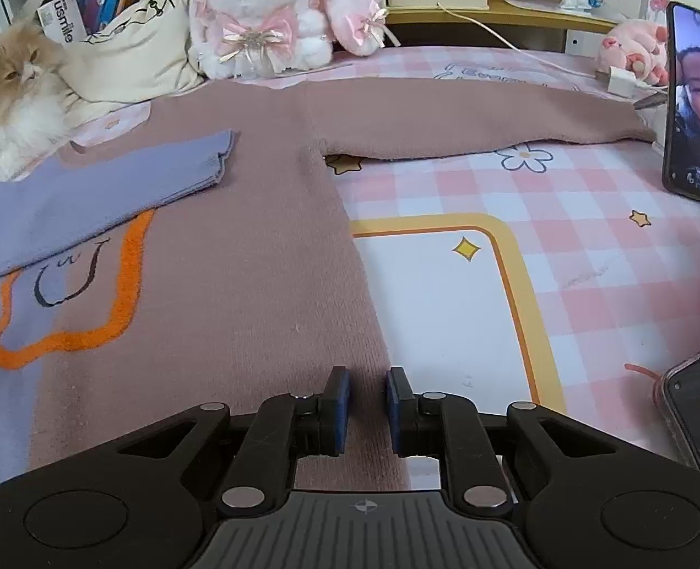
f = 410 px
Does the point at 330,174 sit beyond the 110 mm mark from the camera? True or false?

true

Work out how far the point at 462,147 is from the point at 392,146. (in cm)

roughly 5 cm

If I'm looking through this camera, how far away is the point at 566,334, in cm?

roughly 17 cm

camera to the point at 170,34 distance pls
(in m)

roughly 0.41 m

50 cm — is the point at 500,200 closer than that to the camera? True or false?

true

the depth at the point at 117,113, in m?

roughly 0.42 m

